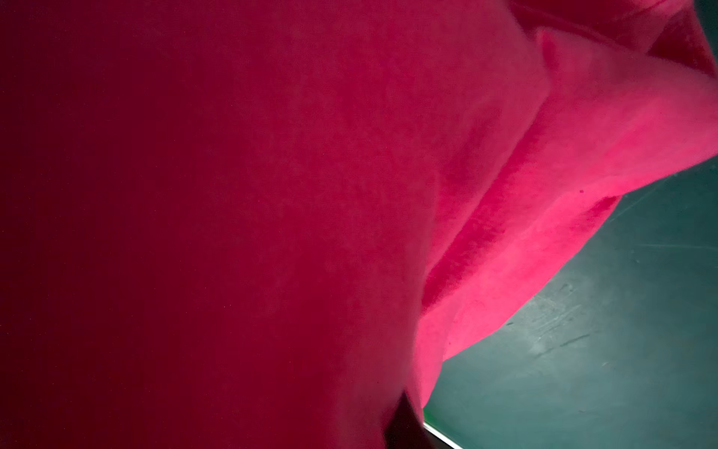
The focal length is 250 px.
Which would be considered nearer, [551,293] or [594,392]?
[551,293]

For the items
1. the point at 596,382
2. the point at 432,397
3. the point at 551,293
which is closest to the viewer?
the point at 551,293

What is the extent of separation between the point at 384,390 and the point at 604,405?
0.914 feet

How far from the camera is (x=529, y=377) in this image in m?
0.233

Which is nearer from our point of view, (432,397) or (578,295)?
(578,295)

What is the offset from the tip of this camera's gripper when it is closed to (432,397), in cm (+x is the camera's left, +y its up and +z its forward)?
(-9.0, -14.6, 20.0)

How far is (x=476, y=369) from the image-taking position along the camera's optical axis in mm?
253

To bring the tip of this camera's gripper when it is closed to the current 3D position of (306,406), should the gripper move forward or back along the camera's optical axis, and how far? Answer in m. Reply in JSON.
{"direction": "back", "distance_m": 0.038}

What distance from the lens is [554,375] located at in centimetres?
22.3

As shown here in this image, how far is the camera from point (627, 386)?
20.3cm

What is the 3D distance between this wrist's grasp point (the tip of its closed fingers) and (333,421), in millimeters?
38

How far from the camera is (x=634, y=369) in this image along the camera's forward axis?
0.196m

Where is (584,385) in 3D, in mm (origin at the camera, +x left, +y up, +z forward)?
(-198, -135, 217)

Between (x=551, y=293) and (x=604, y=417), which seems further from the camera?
(x=604, y=417)

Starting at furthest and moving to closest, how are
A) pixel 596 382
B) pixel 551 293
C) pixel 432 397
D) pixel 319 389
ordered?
pixel 432 397 > pixel 596 382 > pixel 551 293 > pixel 319 389

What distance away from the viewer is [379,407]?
0.211 ft

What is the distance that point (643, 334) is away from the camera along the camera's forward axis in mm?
181

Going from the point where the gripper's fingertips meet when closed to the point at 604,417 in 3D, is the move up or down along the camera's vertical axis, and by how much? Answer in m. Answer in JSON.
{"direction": "down", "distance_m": 0.114}

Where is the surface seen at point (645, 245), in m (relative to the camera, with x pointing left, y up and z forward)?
(-0.181, -0.015, 0.156)

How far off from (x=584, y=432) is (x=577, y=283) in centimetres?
17.1

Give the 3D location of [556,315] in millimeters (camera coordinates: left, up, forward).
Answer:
(-157, -70, 195)

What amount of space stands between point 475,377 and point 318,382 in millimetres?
265

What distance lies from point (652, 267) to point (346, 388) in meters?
0.216

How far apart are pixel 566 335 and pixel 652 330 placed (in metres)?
0.050

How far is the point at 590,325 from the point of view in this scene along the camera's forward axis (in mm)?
191

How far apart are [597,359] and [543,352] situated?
0.036 metres

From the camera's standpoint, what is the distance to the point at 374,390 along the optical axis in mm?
65
